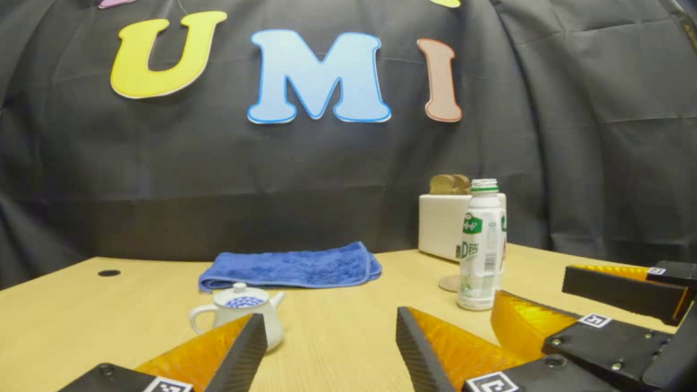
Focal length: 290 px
Report the depth value at the point at 490,174. Reply in plain English.
Somewhere near 0.866 meters.
What's the depth to the point at 206,105? Reply in plain English.
About 0.648 meters from the camera.
Estimate how far from the lens the point at 108,43 is. Reply in plain English.
About 0.556 meters.
Distance of the point at 143,356 from the lens? Reply in plain English.
Estimated at 0.226 meters.
How far from the camera would you say the point at 426,52 is? Reply in plain English.
Around 0.832 meters.
distance camera the point at 101,259
Reply in plain English.
0.572 meters or so.
Please report the distance between the lens and the point at 99,149. Reply in plain English.
I'd estimate 0.569 meters.
